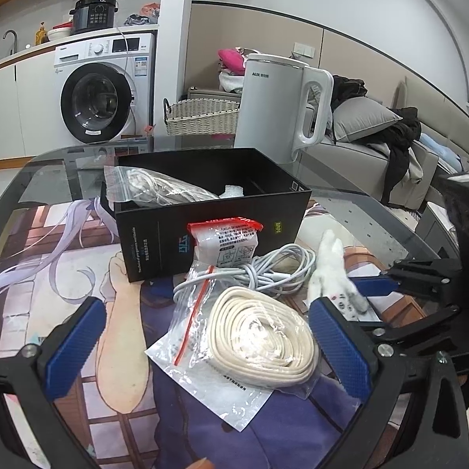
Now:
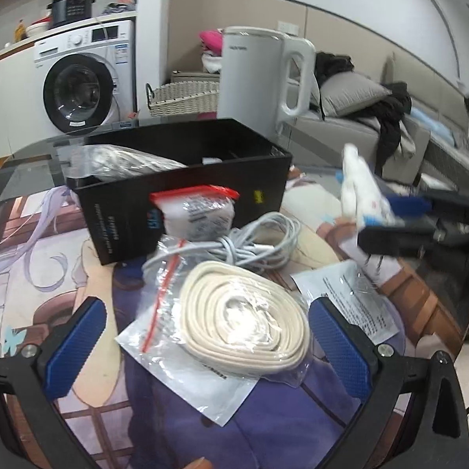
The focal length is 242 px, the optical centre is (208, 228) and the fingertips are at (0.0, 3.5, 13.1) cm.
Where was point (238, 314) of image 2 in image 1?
[258, 334]
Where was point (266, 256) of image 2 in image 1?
[283, 283]
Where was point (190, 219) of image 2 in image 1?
[220, 248]
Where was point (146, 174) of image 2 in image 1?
[181, 203]
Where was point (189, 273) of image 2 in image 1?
[218, 297]
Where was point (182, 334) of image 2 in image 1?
[212, 350]
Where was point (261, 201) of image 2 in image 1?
[280, 231]
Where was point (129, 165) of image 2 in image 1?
[165, 192]
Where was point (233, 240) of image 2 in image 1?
[255, 267]
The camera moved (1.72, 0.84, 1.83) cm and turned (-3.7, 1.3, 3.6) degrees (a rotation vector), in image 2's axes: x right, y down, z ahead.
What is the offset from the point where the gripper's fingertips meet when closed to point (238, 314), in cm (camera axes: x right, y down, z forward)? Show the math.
In image 1: (258, 334)
Lens distortion: too large to triangulate
Depth by eye ≈ 13.5 cm
Right of the camera ≈ 1.7 cm
Down from the camera ≈ 5.1 cm
From the fingertips = (right, down, depth) - fingertips = (1.7, 5.1, 13.5) - (0.0, 3.5, 13.1) = (1.7, 1.6, 0.4) cm
Between the fingers? maybe
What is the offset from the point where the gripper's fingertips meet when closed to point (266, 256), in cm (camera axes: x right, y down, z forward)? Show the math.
In image 1: (283, 283)
Lens distortion: too large to triangulate
Depth by eye ≈ 17.5 cm
Right of the camera = (x - centre x) · depth / focal length = (266 - 208) · 17.5 / 242 = 4.2 cm
Down from the camera = (y - centre y) · depth / focal length = (256 - 228) · 17.5 / 242 = 2.0 cm
From the fingertips = (right, down, depth) - fingertips = (4.2, 2.0, 17.5) - (0.0, 3.5, 13.1) = (4.2, -1.5, 4.4) cm
Between the fingers? no
